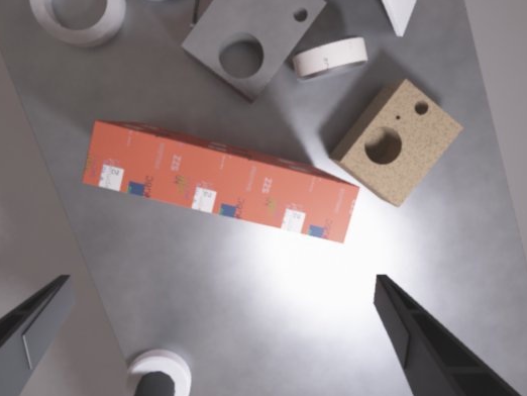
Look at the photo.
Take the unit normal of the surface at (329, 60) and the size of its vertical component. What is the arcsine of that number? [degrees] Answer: 74 deg
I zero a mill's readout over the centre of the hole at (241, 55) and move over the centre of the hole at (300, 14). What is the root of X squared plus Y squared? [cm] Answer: 8.2 cm
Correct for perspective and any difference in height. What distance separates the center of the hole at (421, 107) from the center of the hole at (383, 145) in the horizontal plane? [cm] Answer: 6.4 cm
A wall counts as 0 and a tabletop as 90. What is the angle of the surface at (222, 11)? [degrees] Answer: 90 deg
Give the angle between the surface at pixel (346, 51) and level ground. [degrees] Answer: 13 deg
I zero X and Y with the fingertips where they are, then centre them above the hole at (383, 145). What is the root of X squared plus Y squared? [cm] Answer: 19.3 cm
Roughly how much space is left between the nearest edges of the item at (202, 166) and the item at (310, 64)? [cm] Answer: 9.7 cm
